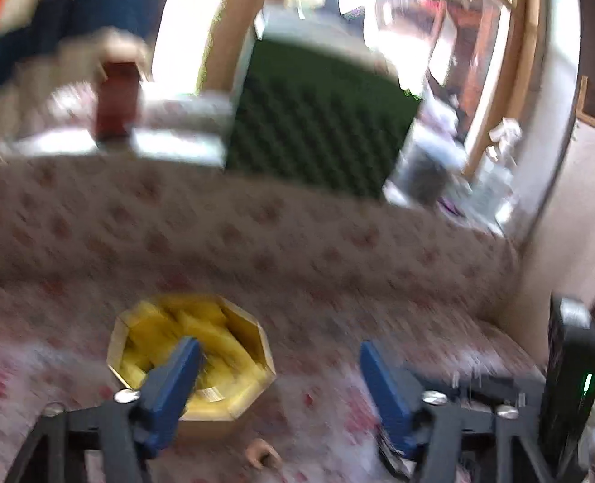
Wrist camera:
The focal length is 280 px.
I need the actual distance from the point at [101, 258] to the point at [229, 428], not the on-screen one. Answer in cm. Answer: 25.8 cm
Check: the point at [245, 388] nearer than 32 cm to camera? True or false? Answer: true
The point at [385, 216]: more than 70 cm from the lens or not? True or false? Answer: false
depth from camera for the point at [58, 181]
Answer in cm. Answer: 21.5 cm
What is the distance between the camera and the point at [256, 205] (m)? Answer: 0.294 m
